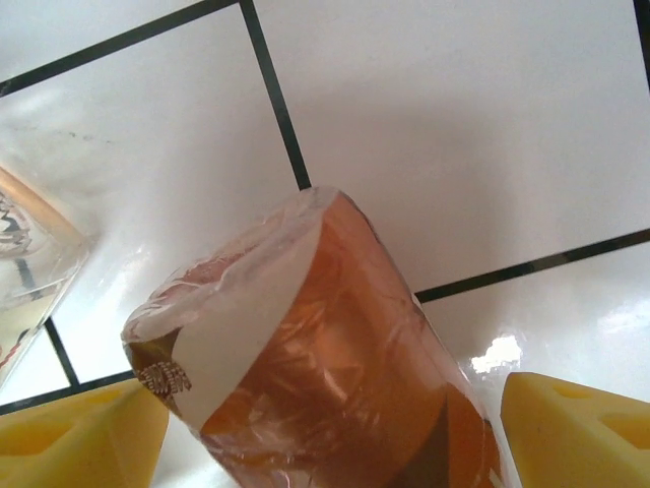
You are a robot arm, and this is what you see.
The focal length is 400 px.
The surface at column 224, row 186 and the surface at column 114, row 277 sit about 49 mm from each other.
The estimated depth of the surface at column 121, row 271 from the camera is 131 mm.
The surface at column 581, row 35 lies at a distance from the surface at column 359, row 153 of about 67 mm.
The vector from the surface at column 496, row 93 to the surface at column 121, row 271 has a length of 127 mm.
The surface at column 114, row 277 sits 131 mm from the camera.
